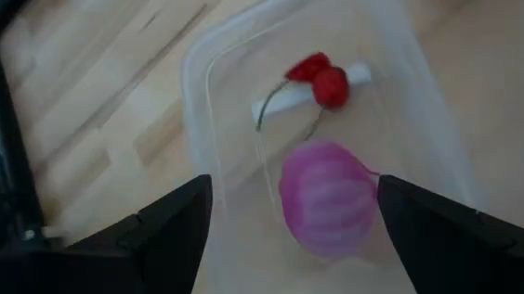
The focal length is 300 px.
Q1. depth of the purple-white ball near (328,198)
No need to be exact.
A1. About 13 centimeters

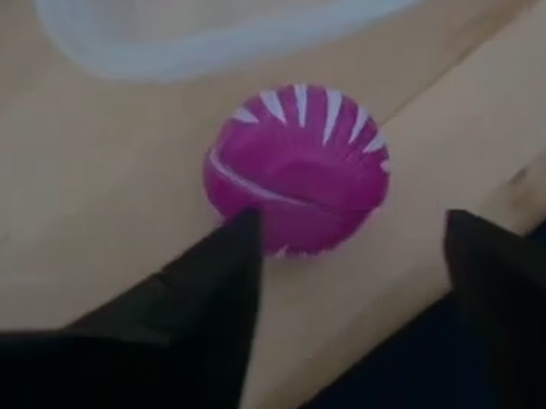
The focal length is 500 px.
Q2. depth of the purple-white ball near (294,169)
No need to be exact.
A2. About 14 centimeters

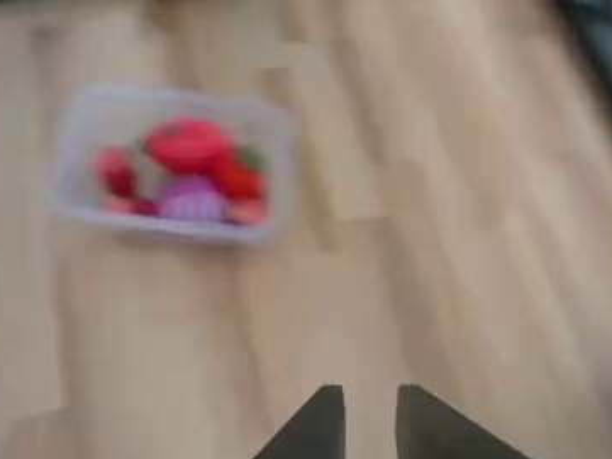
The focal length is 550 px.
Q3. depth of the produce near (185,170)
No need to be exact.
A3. About 43 centimeters

